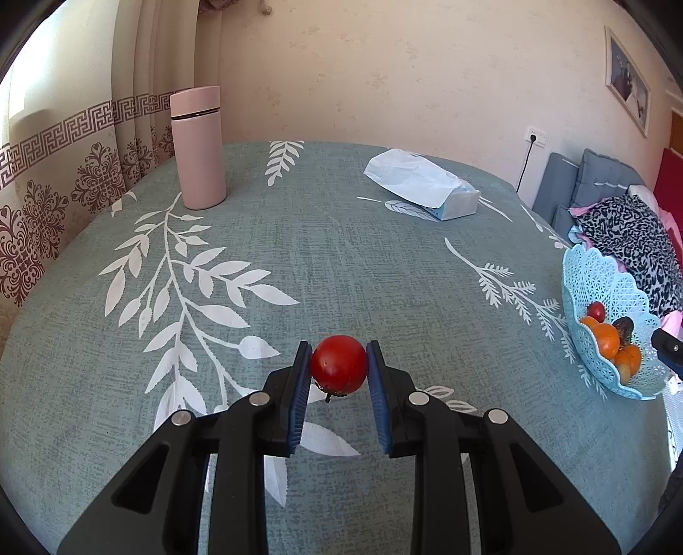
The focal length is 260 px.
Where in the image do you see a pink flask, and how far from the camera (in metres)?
(198, 147), 0.251 metres

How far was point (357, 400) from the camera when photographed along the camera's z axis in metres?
0.150

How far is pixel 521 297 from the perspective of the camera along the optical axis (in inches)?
9.21

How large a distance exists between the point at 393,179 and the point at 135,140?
50.4cm

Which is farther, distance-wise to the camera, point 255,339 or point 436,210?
point 436,210

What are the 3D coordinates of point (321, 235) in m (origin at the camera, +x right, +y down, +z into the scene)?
(-0.018, -0.049, 0.270)

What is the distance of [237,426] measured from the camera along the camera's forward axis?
0.202 feet

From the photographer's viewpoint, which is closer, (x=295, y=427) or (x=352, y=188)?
(x=295, y=427)

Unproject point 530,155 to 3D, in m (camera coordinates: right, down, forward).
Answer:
(1.048, -0.691, 1.022)

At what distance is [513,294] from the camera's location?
0.772 ft

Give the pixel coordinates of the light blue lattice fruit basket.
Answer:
(606, 281)

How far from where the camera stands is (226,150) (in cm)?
42.1

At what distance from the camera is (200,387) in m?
0.141

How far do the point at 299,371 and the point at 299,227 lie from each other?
0.207 m

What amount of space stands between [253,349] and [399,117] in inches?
42.28

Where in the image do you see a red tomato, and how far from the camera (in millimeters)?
[338, 363], 104 millimeters

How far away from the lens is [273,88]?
2.545ft

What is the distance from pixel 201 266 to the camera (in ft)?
0.720

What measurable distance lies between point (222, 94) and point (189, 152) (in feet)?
2.639

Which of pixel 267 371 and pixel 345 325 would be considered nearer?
pixel 267 371

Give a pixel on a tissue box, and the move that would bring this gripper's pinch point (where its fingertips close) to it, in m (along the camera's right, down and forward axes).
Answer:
(423, 183), offset (0.109, -0.161, 0.179)
